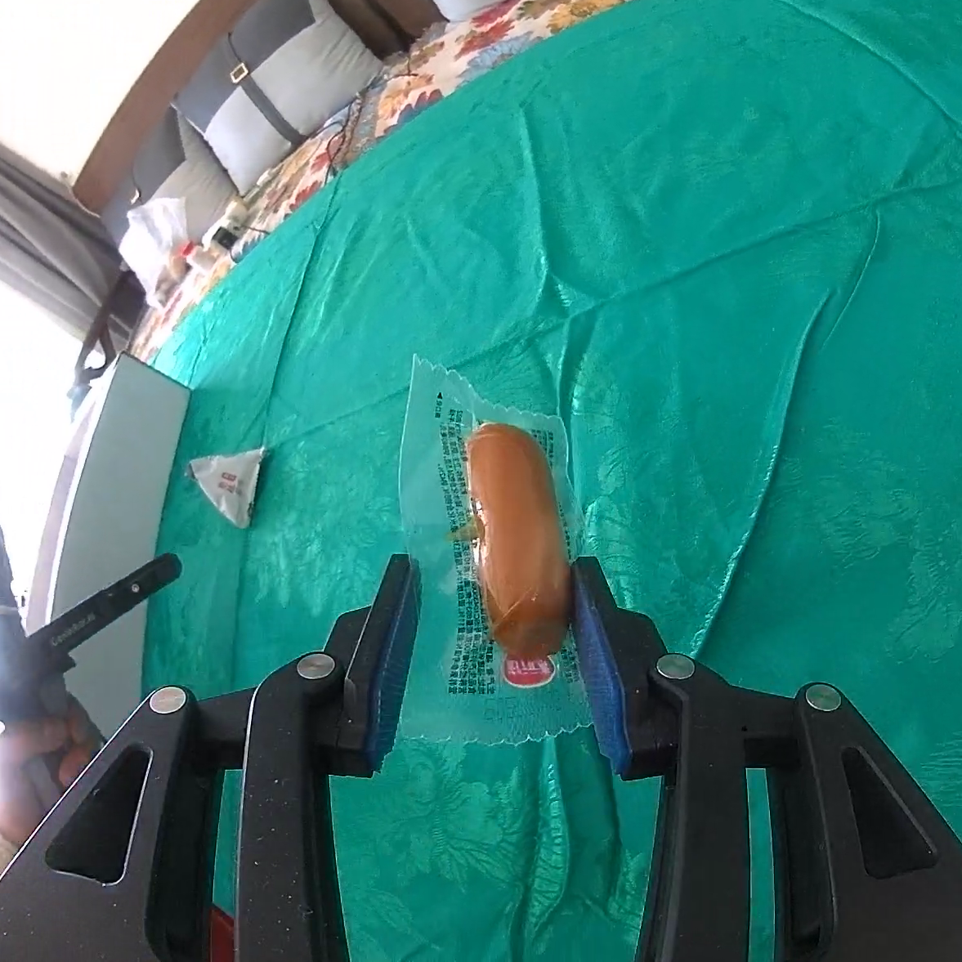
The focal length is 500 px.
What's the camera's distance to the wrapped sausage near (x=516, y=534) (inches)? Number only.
4.3
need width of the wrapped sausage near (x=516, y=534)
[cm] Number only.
2.1
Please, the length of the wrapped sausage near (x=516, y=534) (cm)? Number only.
6.6
